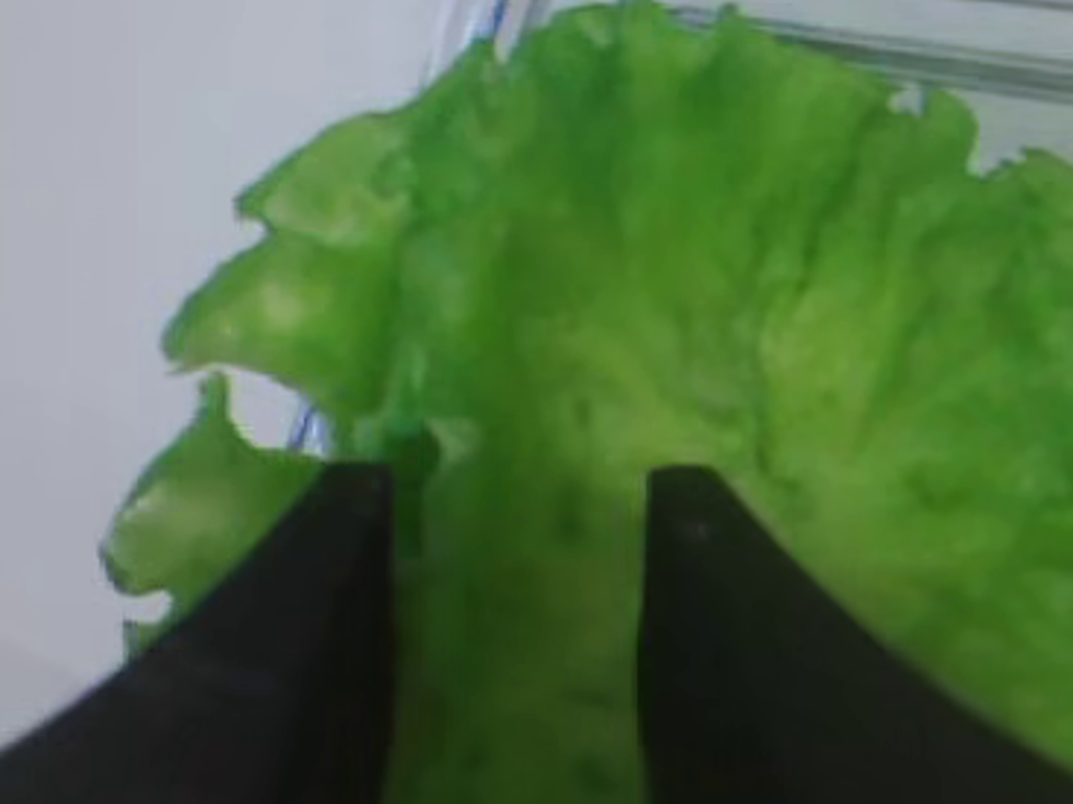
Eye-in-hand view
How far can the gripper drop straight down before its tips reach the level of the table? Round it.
approximately 8 cm

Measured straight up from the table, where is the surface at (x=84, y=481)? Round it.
approximately 0 cm

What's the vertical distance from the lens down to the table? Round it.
approximately 19 cm

